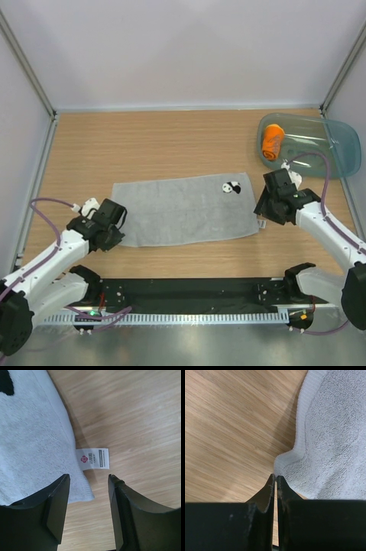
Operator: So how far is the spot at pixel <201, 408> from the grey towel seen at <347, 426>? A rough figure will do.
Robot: ~14cm
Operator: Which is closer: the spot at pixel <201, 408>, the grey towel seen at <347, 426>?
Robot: Going with the spot at pixel <201, 408>.
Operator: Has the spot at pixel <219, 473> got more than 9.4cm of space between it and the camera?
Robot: yes
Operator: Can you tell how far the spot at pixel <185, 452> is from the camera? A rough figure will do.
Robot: It's roughly 15cm from the lens.
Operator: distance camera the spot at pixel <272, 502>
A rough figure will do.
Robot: That's 9cm.
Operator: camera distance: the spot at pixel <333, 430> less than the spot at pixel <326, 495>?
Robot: yes
